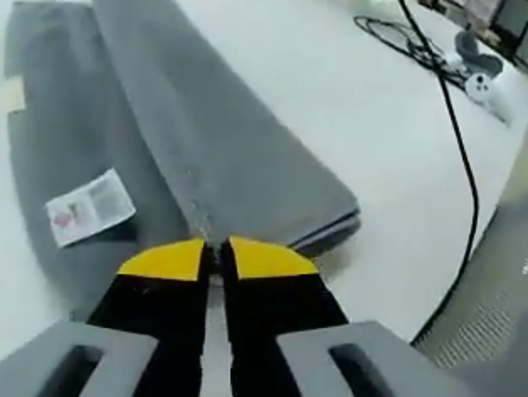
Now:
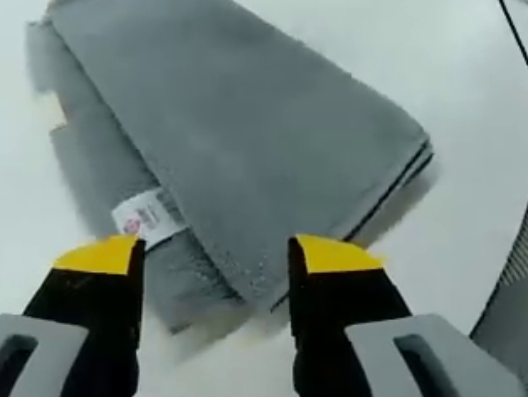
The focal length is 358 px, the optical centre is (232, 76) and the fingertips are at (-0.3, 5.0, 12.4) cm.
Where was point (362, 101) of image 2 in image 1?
[295, 156]
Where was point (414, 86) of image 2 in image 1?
[358, 165]
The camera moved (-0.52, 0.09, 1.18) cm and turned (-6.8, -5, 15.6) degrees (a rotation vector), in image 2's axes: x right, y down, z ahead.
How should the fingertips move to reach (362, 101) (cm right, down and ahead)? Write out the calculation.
In image 1: (295, 156)
Lens distortion: too large to triangulate
Depth by eye ~ 23.3 cm
Right of the camera ~ 8.9 cm
Down from the camera ~ 1.7 cm
Offset = (right, down, depth) - fingertips = (8.9, 1.7, 23.3) - (-0.3, 5.0, 12.4) = (9.2, -3.3, 10.9) cm
Between the fingers? no
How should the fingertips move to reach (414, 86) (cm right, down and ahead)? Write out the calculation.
In image 1: (358, 165)
Lens distortion: too large to triangulate
Depth by eye ~ 28.3 cm
Right of the camera ~ 15.9 cm
Down from the camera ~ 0.9 cm
Offset = (right, down, depth) - fingertips = (15.9, 0.9, 28.3) - (-0.3, 5.0, 12.4) = (16.2, -4.1, 15.9) cm
Between the fingers? no
